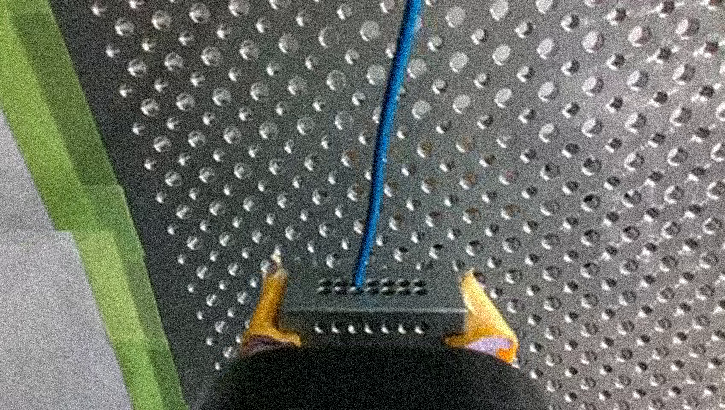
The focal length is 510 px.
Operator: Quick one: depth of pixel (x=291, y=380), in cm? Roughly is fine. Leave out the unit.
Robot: 8
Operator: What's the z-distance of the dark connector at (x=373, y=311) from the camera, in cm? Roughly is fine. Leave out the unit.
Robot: 11
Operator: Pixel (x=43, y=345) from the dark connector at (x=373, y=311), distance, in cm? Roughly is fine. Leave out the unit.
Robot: 34
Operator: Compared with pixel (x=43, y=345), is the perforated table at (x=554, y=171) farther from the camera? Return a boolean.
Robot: false
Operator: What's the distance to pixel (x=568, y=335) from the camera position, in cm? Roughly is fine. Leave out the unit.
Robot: 30
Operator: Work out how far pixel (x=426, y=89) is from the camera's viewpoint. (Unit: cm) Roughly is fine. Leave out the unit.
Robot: 25
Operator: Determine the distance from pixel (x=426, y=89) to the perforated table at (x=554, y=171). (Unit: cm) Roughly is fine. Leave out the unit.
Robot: 8
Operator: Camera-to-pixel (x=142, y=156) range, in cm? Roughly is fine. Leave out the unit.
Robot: 28
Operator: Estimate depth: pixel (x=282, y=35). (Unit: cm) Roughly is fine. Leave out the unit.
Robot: 25
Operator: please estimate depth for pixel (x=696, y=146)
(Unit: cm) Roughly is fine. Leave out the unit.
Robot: 25
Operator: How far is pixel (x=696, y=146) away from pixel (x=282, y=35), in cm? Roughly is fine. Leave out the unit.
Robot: 21
